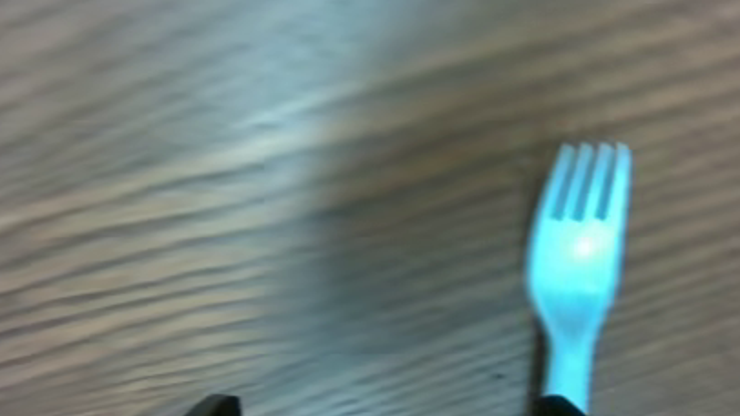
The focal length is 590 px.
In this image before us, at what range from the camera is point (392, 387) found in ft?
0.601

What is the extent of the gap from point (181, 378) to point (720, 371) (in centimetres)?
16.7

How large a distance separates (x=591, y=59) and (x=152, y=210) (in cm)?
12.9

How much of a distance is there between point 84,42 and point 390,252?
0.333 feet

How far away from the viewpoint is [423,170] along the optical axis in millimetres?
166

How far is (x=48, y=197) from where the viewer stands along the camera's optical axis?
0.559ft

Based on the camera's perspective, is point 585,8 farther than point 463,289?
No

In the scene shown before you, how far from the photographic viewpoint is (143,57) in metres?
0.160

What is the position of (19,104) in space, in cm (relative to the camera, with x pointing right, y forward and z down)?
(-9.7, 16.4, -2.8)

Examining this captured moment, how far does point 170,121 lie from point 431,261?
0.083 m

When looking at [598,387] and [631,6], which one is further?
[598,387]

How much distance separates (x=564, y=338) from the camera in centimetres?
17.2

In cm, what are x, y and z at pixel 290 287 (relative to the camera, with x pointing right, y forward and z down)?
(-2.3, 17.6, 2.4)

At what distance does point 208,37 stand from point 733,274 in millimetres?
164

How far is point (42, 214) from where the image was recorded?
17.2 centimetres

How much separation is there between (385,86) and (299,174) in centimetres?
3.4

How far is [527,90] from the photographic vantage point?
6.29 inches

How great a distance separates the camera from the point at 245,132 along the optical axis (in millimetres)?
164

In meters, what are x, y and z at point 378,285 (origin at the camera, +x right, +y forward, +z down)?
(0.003, 0.175, 0.023)

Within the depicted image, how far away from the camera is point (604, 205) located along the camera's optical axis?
0.159 meters

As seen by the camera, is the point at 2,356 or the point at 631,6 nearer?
the point at 631,6
